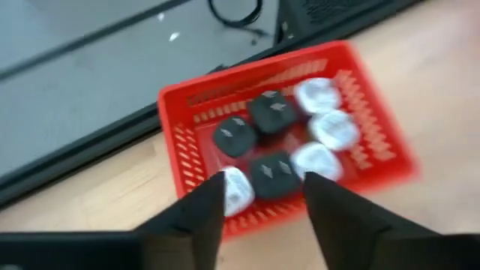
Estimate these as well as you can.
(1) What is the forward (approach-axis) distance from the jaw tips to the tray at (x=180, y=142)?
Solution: 6.3 centimeters
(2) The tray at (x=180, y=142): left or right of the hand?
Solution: left
